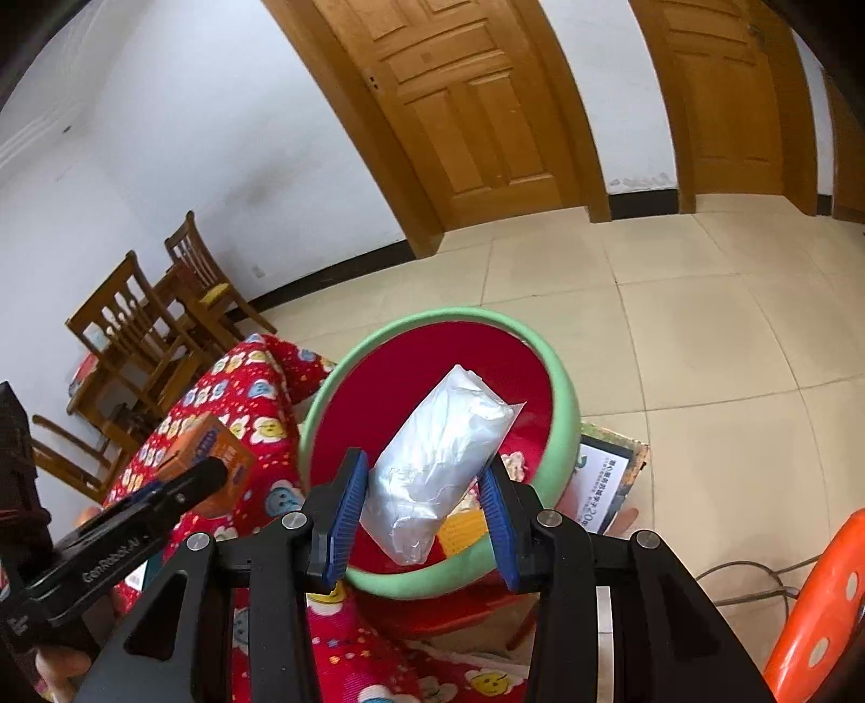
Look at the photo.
Prompt: How far should the jaws open to grab the white plastic packet? I need it in inches.
Response: 1.2 in

Prompt: what is distance of the white plastic packet to the camera
I need it in inches.
Response: 4.0 in

